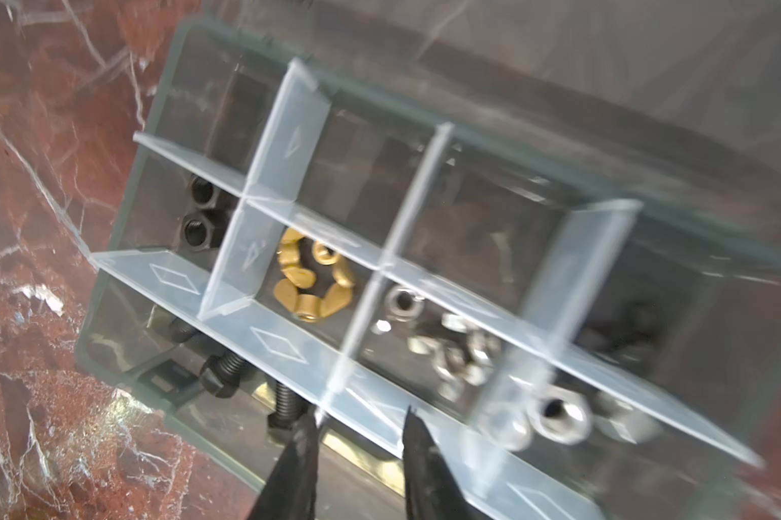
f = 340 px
The arm's lateral step to align the jaws with the brass wing nut at [309, 306] is 0.025 m left.
Counting only the direction the gripper points, the brass wing nut at [309, 306] is ahead of the jaw tips by 0.099 m.
